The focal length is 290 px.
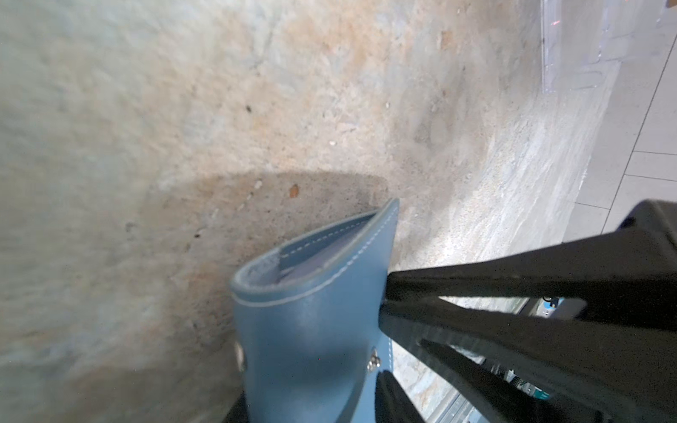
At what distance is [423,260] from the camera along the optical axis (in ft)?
0.52

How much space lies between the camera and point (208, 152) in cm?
6.3

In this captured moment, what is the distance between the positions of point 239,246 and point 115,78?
42mm

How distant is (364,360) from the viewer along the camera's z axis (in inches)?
3.77

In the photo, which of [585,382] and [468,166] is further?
[468,166]

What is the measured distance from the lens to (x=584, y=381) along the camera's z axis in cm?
6.8

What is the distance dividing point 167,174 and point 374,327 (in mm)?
81

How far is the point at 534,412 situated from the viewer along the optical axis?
0.10 metres

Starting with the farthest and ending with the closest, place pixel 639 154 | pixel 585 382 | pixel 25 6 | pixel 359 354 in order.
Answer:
1. pixel 639 154
2. pixel 359 354
3. pixel 585 382
4. pixel 25 6

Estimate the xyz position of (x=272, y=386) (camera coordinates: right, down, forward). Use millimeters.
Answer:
(-15, 38, 64)

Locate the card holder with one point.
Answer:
(307, 305)

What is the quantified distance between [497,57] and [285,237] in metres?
0.15

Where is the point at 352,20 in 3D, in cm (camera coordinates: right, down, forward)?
(0.4, -5.1, 8.4)

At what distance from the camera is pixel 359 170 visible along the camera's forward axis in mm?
102

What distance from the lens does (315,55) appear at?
78 mm

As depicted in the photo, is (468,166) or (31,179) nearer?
(31,179)

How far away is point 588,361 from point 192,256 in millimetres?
97

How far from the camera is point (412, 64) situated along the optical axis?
0.355 feet
